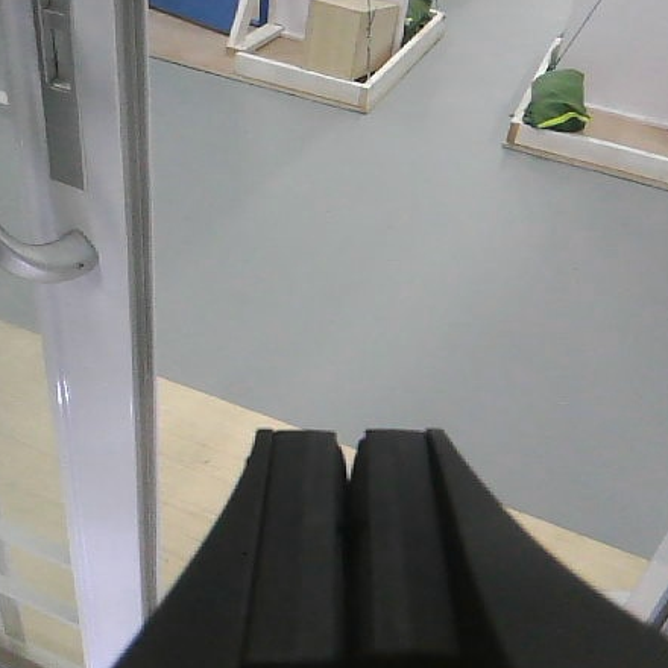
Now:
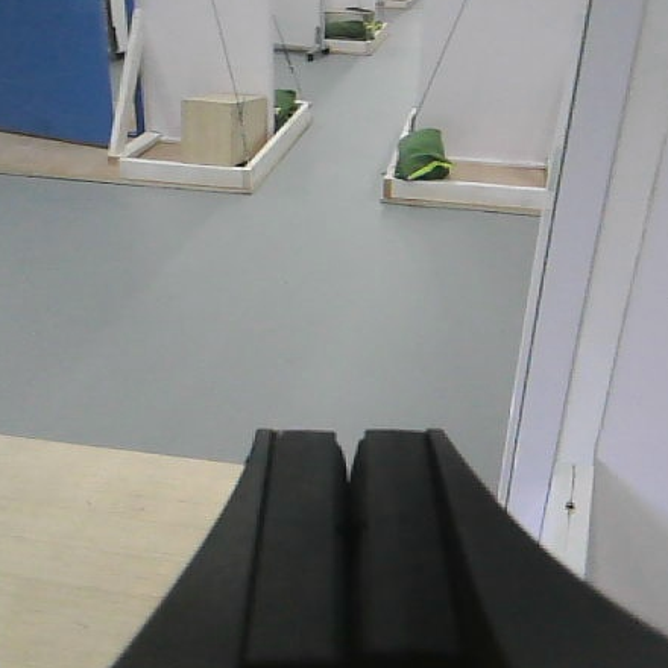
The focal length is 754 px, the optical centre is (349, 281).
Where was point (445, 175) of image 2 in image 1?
[580, 129]
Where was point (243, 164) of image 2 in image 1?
[363, 80]
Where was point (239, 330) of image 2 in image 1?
[330, 274]
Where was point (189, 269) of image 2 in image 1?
[289, 192]
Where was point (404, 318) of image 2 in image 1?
[506, 291]
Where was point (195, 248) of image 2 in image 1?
[299, 168]
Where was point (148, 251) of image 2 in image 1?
[251, 163]
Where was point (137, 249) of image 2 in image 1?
[240, 159]
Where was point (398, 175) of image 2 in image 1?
[527, 120]
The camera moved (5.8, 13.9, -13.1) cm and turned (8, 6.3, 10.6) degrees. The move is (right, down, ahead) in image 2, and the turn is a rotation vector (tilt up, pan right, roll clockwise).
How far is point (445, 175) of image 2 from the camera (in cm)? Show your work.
In image 1: (580, 129)
Lens distortion: small
With the camera's turn undone = (580, 129) rotated by (-8, -6.3, -10.6) degrees = (468, 208)
Shift in y = 208 - 175 = 33 px
Pixels from centre = 208 - 281 = -73 px
Depth = (focal length * move down - pixels from centre * move ahead) / shift = (754 * 13.9 - (-73) * (-13.1)) / 33 = (10480.6 - 956.3) / 33 = 9524.3 / 33 = 288.6 cm
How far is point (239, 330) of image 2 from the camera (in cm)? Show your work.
In image 1: (330, 274)
Lens distortion: small
With the camera's turn undone = (330, 274) rotated by (-8, -6.3, -10.6) degrees = (255, 391)
Shift in y = 391 - 330 = 61 px
Pixels from centre = 391 - 281 = 110 px
Depth = (focal length * move down - pixels from centre * move ahead) / shift = (754 * 13.9 - 110 * (-13.1)) / 61 = (10480.6 - (-1441)) / 61 = 11921.6 / 61 = 195.4 cm
